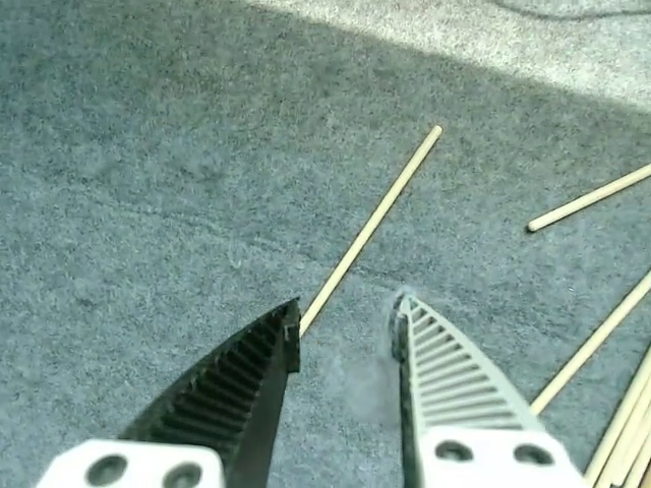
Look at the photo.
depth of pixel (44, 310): 0.282 m
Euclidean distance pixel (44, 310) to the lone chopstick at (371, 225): 0.206 m
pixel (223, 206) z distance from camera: 0.271 m
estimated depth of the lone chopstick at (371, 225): 0.255 m
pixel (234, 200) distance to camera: 0.270 m
